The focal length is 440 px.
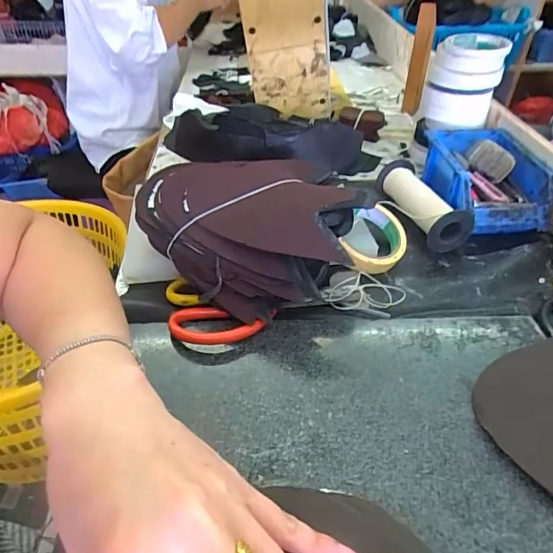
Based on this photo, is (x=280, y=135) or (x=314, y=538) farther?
(x=280, y=135)

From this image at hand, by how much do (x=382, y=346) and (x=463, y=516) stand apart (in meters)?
0.150

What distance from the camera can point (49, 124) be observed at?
196.1 centimetres

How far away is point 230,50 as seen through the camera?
4.338ft

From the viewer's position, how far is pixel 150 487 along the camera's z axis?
6.42 inches

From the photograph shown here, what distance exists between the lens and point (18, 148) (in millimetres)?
1895

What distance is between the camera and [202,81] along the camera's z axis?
1.098 m

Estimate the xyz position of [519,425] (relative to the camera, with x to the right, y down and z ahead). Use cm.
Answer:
(18.4, 11.3, 33.4)

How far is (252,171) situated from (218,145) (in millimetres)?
219

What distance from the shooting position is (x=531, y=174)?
0.594 m

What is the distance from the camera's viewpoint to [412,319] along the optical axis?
0.438 m

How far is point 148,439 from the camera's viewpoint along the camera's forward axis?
0.606ft

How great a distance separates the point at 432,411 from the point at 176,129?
2.108 feet

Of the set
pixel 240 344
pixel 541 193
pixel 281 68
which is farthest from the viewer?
pixel 281 68

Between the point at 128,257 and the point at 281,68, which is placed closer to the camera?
the point at 128,257

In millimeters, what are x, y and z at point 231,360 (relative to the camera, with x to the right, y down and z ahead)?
(-40, 75, 393)

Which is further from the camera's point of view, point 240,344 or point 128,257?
point 128,257

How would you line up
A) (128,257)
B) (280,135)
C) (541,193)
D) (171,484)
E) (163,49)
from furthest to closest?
(163,49), (280,135), (541,193), (128,257), (171,484)

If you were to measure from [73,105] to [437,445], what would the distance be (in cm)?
125.7

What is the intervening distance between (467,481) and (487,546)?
0.136 feet

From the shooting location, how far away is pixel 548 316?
1.508 ft

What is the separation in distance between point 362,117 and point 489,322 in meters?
0.500

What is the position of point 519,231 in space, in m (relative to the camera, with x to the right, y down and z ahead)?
(0.317, -0.058, 0.576)
